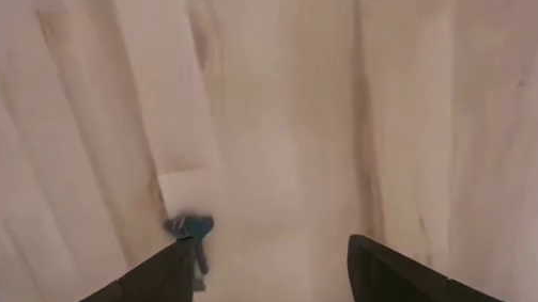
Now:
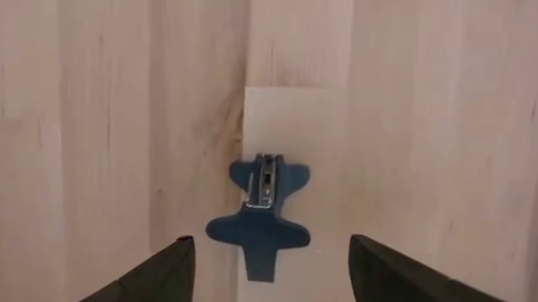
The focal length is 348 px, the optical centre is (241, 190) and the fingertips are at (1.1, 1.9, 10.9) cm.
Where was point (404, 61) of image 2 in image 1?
[252, 144]
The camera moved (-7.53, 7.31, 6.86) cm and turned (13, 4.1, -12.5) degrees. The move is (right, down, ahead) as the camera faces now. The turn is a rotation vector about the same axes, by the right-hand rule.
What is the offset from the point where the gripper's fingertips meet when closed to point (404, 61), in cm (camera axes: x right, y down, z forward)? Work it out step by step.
In image 1: (252, 144)
Lens distortion: small
Without the rotation = (252, 144) rotated by (-13, -4.1, 12.5) degrees = (228, 223)
Parallax in x = 228 - 404 = -176 px
Pixels from centre = 228 - 241 = -13 px
Depth = (focal length * move right - pixels from centre * move ahead) / parallax = (348 * (-7.53) - (-13) * 6.86) / (-176) = (-2620.44 - (-89.18)) / (-176) = -2531.26 / (-176) = 14.4 cm
Right of the camera = (x - centre x) * depth / focal length = (404 - 241) * 14.4 / 348 = 6.7 cm
Down from the camera = (y - centre y) * depth / focal length = (61 - 190) * 14.4 / 348 = -5.3 cm
Offset = (right, down, depth) - fingertips = (6.7, -5.3, 14.4) - (1.1, 1.9, 10.9) = (5.6, -7.2, 3.5) cm
Would closing now pinch that exact spot? no
